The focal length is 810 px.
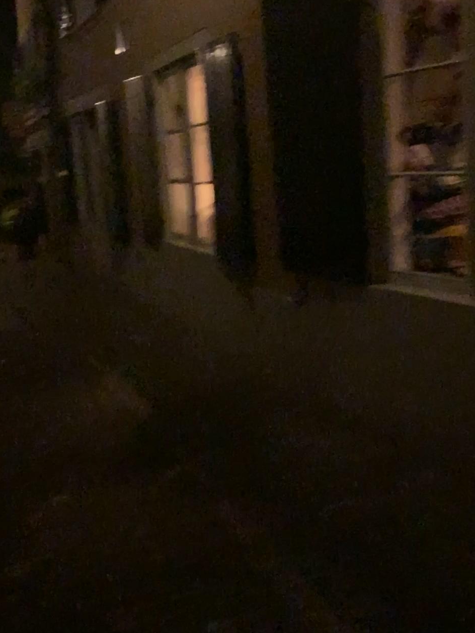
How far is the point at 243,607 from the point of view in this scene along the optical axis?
9.18ft

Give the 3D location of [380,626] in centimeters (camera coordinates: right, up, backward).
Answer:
(44, -96, -260)

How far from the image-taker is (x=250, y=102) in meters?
4.68

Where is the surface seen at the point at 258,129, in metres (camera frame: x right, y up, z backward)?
(0.12, 1.08, -4.62)

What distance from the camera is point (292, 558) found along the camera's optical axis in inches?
121

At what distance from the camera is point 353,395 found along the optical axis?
4152 millimetres

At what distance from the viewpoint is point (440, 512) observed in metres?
3.25

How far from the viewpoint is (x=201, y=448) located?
4.26 m

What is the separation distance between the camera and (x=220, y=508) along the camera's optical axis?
3.54 m

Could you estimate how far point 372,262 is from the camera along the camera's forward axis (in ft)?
13.1

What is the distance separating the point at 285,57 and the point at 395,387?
1.79m

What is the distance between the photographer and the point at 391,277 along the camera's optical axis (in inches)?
155

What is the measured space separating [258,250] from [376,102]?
1378 millimetres

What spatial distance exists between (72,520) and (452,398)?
67.7 inches

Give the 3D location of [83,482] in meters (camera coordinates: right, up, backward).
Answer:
(-0.73, -0.79, -3.99)
